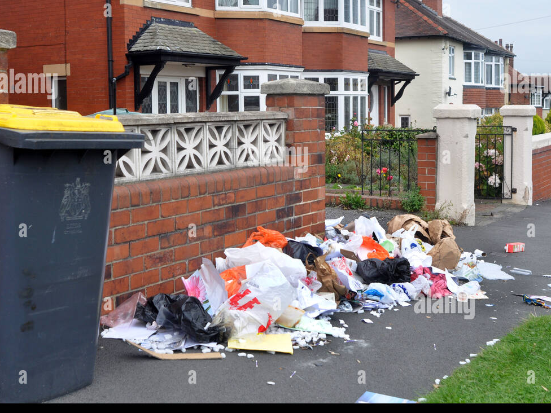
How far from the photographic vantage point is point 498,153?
12220mm

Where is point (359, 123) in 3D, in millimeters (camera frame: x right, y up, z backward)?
(2915, 2896, -23877)

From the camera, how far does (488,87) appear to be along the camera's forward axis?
40779mm

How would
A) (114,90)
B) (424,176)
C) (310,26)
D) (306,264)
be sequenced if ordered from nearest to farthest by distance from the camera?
1. (306,264)
2. (424,176)
3. (114,90)
4. (310,26)

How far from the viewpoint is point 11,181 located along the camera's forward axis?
133 inches

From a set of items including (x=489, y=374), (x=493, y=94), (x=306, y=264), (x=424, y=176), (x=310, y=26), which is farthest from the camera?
(x=493, y=94)

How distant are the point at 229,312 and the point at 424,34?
30439 mm

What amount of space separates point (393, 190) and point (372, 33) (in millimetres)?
17101

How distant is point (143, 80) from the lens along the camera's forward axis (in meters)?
16.0

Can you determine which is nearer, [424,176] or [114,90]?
[424,176]

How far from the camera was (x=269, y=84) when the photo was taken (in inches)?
276

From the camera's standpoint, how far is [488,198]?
12.5 m

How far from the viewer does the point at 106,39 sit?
1534 cm

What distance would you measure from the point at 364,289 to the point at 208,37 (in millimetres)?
12481

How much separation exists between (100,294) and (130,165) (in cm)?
155

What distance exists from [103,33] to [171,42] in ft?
5.12

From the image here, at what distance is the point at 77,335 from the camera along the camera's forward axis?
3720mm

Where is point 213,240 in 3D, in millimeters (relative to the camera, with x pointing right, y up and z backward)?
(-527, -283, -5835)

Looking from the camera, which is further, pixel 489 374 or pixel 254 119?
pixel 254 119

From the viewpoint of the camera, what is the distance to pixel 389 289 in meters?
6.05

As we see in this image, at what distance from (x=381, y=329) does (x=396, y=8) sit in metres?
31.9

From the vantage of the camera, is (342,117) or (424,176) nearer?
(424,176)

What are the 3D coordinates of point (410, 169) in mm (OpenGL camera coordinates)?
(2235, 615, -11424)
